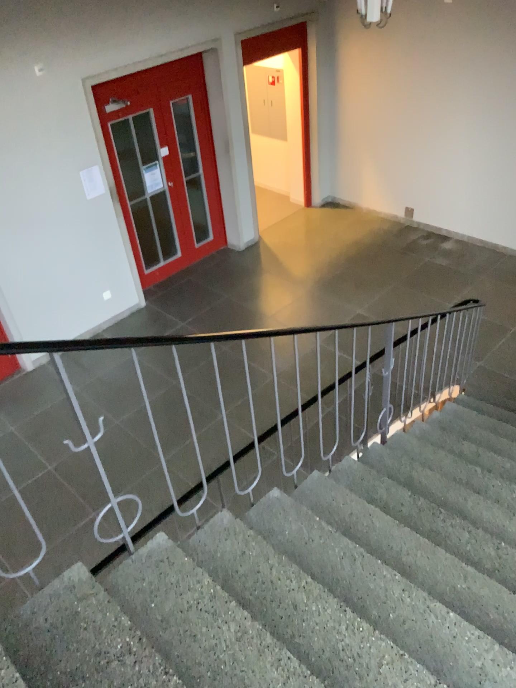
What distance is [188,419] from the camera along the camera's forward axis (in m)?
2.06

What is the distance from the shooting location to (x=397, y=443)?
3.58 m

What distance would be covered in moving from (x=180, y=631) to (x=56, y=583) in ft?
1.37

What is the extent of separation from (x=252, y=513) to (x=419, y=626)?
0.79 m

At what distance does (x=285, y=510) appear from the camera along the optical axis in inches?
97.7

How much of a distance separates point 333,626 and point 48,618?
0.91 m

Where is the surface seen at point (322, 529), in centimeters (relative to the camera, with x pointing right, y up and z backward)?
(27, -81, -240)

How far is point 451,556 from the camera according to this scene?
2482 mm

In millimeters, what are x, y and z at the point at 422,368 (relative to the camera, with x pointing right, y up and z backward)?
(1069, -204, -3721)

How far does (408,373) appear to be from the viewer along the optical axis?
357cm

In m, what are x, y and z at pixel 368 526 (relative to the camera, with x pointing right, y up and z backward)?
(0.49, -0.84, -2.53)

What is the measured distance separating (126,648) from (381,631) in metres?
0.93

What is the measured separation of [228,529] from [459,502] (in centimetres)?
134

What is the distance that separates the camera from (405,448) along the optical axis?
351cm

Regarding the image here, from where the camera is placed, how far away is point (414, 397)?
3.76 metres

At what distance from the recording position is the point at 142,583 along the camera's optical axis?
1.94m

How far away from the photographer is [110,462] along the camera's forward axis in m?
4.30
